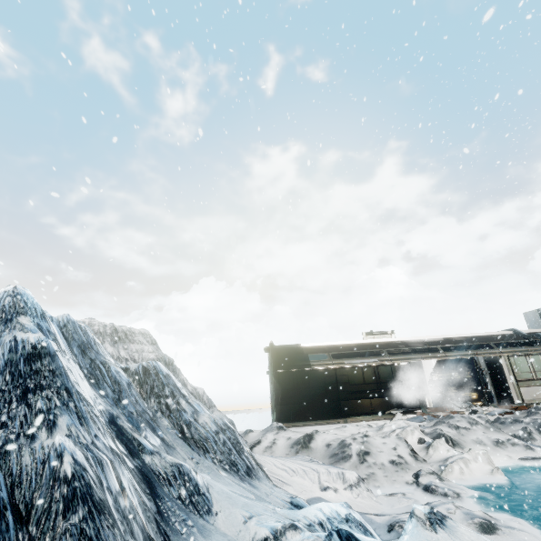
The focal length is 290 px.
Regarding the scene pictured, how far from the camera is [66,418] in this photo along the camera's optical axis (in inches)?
153

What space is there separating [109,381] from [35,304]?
2.14 meters

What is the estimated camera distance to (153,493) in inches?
161

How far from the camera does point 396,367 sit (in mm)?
17408

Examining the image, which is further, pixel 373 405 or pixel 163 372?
pixel 373 405

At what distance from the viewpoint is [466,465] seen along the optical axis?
932cm

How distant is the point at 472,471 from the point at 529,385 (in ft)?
39.1

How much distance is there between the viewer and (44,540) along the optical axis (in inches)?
108

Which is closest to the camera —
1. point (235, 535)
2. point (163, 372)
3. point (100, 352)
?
point (235, 535)

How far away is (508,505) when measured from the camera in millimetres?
7548

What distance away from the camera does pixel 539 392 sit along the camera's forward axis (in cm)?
1689

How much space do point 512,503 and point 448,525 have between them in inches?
274

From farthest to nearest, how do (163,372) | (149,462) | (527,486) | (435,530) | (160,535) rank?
(527,486) > (163,372) > (149,462) > (160,535) > (435,530)

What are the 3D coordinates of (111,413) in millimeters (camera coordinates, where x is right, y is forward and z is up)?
(-2828, 5205, -2562)

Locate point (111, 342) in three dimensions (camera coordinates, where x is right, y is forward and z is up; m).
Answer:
(-5.78, 10.66, -2.66)

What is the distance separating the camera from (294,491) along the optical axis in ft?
24.9

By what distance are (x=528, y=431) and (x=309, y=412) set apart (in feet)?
31.5

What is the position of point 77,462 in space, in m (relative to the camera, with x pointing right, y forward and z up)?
(-2.20, 3.34, -2.20)

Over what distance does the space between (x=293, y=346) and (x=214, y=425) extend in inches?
561

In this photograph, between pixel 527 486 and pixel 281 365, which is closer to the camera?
pixel 527 486

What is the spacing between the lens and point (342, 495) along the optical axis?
7.62 m

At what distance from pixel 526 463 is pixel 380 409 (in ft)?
22.8

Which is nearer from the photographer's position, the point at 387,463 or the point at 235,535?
the point at 235,535
